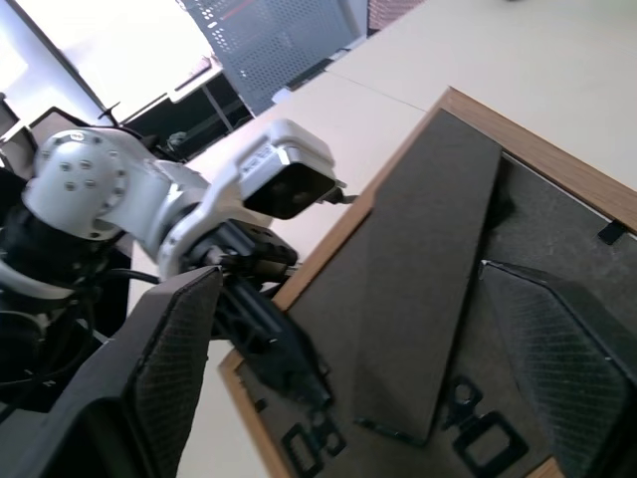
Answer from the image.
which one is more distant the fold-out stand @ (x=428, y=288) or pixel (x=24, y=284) Pixel (x=24, y=284) lies farther out.
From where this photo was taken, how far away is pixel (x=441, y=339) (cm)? Depth: 13.3 centimeters.
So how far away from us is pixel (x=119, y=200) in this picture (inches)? Somewhere near 9.1 inches.
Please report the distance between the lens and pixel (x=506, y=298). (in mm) Depth: 92 millimeters.
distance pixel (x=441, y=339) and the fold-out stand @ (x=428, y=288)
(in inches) ~0.7 inches
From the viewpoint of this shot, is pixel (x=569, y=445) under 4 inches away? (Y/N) Y
